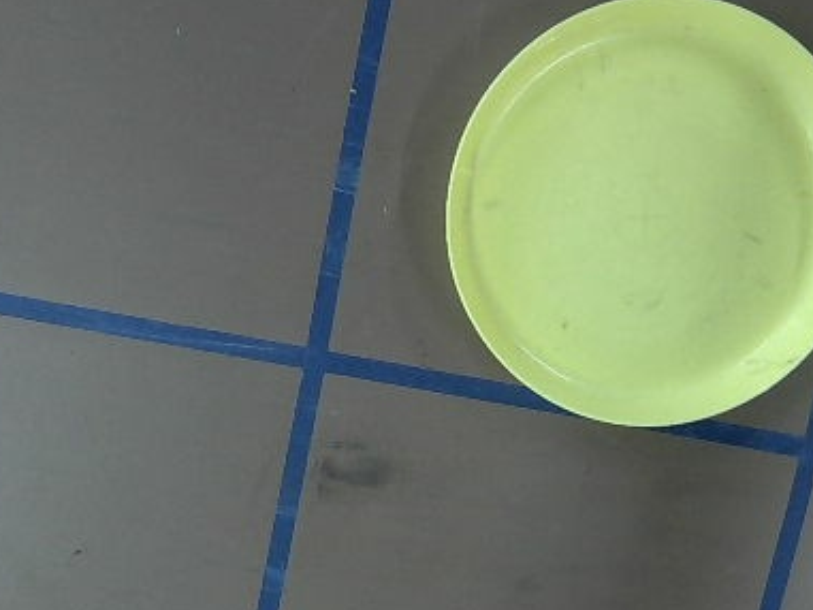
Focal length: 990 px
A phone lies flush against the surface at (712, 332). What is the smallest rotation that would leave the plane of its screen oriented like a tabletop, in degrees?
3 deg.
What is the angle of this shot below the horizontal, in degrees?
83 deg.
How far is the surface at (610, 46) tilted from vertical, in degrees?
72 deg.
